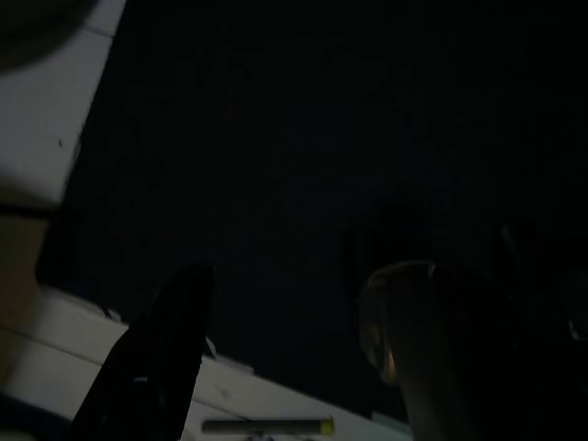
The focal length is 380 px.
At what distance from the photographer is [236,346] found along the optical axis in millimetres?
711

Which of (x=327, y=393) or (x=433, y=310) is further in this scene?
(x=327, y=393)

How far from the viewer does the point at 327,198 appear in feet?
2.230

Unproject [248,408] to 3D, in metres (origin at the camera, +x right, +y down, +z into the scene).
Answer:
(-0.100, 0.395, 0.751)

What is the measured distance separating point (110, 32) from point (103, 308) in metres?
0.536

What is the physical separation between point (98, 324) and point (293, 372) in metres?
0.405

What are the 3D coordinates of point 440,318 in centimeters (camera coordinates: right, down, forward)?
(3.4, 2.5, 8.8)

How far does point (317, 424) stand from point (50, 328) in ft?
1.902

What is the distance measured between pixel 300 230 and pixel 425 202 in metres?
0.229

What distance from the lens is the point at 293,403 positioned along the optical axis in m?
0.742

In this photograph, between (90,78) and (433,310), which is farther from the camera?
(90,78)

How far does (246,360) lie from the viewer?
712 millimetres

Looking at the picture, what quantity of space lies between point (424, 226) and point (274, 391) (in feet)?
1.437

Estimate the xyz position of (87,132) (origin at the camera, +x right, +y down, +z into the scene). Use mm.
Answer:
(-406, -156, 719)

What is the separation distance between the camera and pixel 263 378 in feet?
2.419

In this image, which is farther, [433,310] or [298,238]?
[298,238]

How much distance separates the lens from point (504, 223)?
2.197ft

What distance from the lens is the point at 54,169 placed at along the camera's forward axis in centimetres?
72.3

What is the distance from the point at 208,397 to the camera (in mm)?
756

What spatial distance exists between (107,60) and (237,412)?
0.737 meters

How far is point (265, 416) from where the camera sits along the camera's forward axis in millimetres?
753
